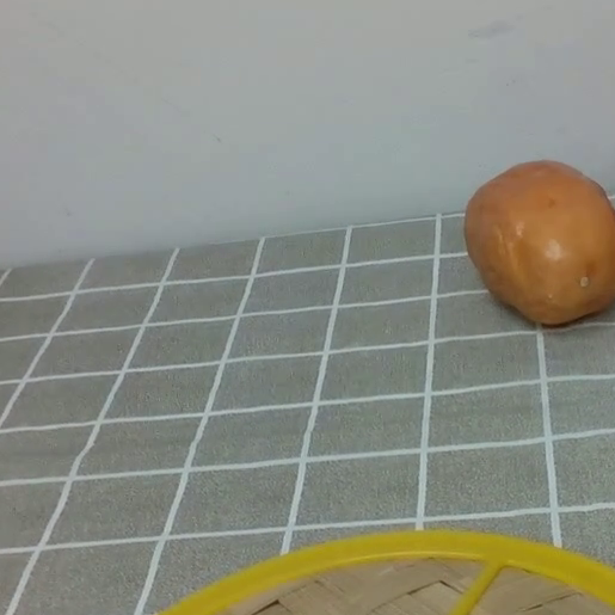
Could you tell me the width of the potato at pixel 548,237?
approximately 2.4 in
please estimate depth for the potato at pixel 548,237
approximately 16.7 in
